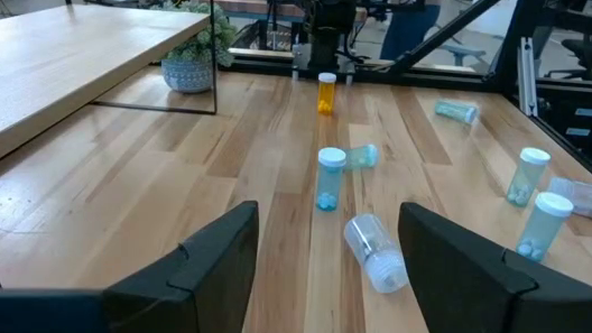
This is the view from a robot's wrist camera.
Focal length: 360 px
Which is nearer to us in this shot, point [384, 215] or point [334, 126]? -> point [384, 215]
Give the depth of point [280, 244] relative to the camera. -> roughly 0.330 m
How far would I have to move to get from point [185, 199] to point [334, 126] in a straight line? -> roughly 0.259 m
